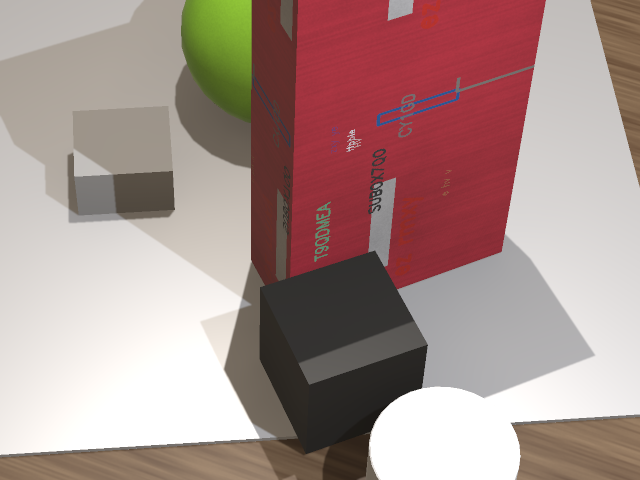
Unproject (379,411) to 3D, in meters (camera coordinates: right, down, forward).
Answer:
(0.020, 0.059, 0.621)

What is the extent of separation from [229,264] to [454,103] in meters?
0.12

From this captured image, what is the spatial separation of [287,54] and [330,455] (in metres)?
0.15

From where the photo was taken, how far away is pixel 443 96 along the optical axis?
0.59 metres

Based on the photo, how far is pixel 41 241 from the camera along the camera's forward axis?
2.220 ft

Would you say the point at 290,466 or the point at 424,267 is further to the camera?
the point at 424,267

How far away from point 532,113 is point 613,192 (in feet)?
0.16

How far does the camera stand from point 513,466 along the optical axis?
0.59m

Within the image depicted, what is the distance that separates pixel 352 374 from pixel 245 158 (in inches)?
5.47

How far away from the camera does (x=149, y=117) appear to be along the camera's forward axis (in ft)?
2.25

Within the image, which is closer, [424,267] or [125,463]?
[125,463]

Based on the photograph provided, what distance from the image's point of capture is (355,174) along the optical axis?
60.3 centimetres

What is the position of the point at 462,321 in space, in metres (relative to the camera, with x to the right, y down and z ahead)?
(0.052, 0.030, 0.660)

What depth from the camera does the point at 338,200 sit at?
0.61 meters

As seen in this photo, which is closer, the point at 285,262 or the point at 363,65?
the point at 363,65

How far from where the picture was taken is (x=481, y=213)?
0.65 m

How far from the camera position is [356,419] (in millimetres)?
619

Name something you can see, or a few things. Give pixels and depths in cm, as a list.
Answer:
- block (123, 160): 67.3 cm
